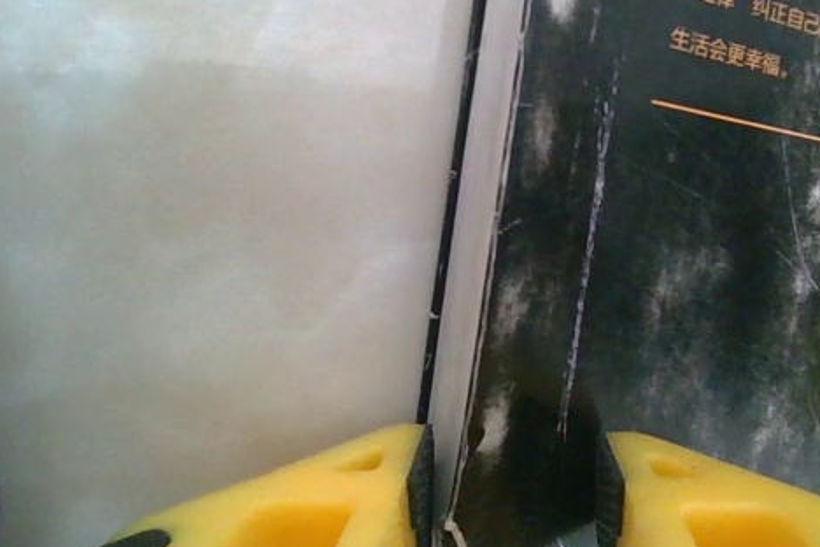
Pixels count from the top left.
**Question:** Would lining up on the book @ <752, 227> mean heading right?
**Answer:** yes

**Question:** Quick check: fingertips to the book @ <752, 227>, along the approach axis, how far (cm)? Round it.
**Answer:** 2 cm

